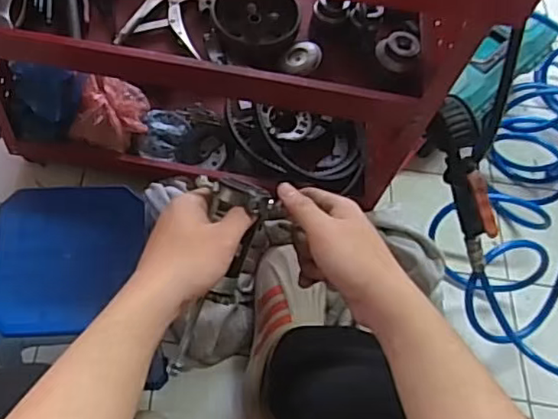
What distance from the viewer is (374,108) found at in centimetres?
115.4

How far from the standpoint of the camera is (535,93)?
1.371 m

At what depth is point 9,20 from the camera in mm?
817

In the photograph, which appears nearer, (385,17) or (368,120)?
(385,17)

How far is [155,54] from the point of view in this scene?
0.788 metres

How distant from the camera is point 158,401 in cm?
100.1

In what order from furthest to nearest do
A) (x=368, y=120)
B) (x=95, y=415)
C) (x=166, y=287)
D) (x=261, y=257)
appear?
(x=368, y=120) → (x=261, y=257) → (x=166, y=287) → (x=95, y=415)

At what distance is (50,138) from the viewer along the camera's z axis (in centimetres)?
104.6

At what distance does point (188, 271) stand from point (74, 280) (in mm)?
367

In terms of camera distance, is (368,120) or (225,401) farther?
(368,120)

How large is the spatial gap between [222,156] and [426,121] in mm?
417

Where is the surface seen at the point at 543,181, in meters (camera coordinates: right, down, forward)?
(0.517, -0.069, 1.326)

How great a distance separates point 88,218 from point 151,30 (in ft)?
0.996

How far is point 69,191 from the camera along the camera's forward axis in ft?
2.871

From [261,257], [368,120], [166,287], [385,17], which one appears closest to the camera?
[166,287]

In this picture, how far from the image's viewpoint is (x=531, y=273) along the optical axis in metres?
1.174

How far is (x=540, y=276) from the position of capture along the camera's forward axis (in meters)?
1.145

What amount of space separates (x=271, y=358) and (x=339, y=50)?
482 millimetres

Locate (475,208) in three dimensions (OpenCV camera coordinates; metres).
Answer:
(0.269, -0.010, 0.925)

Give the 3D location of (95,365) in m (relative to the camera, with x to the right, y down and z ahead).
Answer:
(-0.133, 0.110, 0.427)

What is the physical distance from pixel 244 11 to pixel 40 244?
480 mm

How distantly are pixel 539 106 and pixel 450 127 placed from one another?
1.969 feet
